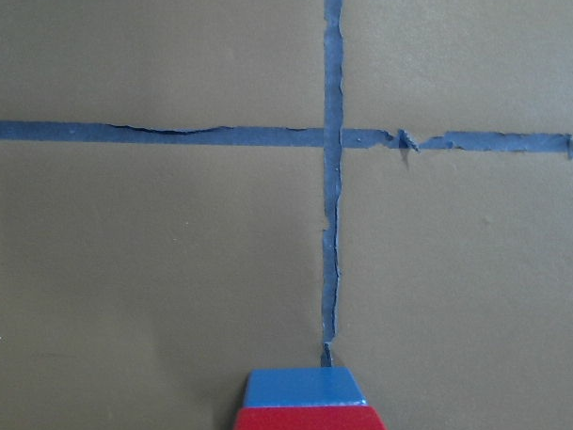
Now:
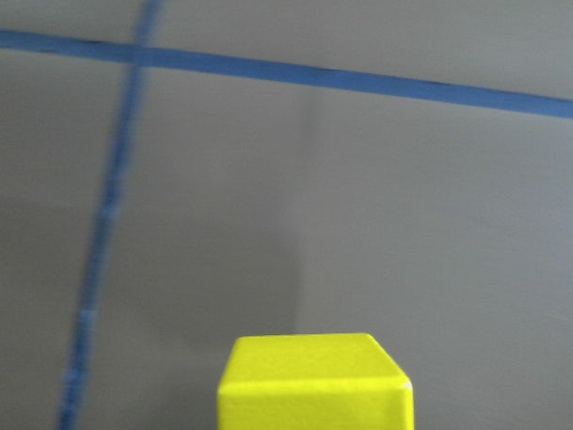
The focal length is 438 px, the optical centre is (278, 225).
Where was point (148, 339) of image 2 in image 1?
out of view
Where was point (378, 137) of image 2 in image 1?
out of view
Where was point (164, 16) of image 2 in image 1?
out of view
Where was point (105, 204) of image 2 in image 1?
out of view
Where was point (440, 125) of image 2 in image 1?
out of view
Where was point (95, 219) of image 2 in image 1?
out of view
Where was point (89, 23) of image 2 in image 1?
out of view
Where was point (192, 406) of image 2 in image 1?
out of view
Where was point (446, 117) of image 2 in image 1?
out of view
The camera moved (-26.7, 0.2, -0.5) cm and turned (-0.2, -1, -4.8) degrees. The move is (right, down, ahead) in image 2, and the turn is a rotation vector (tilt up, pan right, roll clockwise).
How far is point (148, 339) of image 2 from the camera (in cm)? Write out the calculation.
Match in image 1: out of view, so can't triangulate
Depth by eye ≈ 22.8 cm
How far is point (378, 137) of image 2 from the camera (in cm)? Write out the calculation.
Match in image 1: out of view, so can't triangulate
Depth by eye ≈ 23.4 cm
